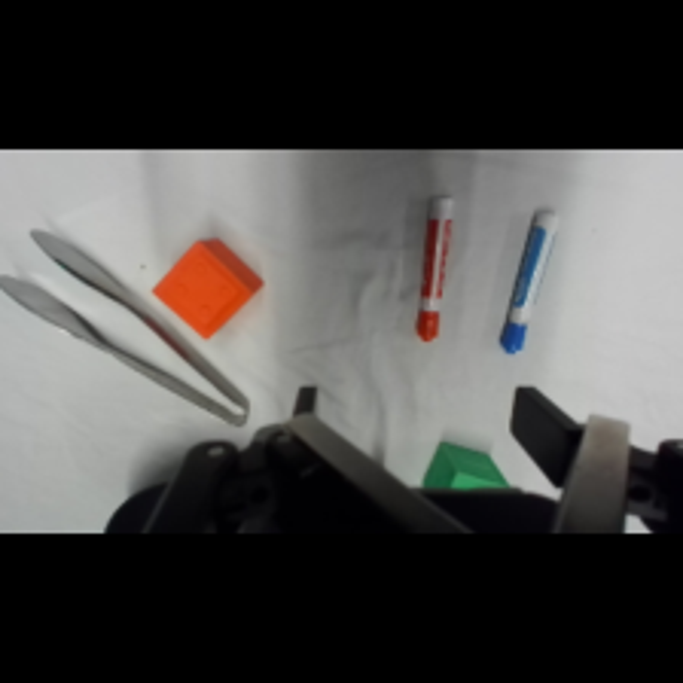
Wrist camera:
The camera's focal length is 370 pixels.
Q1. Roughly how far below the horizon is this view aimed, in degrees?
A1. 73

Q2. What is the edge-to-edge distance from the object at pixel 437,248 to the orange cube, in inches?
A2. 5.7

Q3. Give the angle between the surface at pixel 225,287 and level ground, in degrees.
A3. 2

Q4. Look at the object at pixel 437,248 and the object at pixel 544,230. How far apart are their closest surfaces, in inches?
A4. 2.5

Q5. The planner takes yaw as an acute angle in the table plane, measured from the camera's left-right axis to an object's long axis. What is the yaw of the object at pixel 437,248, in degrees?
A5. 88

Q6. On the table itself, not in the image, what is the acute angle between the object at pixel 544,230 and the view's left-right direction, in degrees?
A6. 81

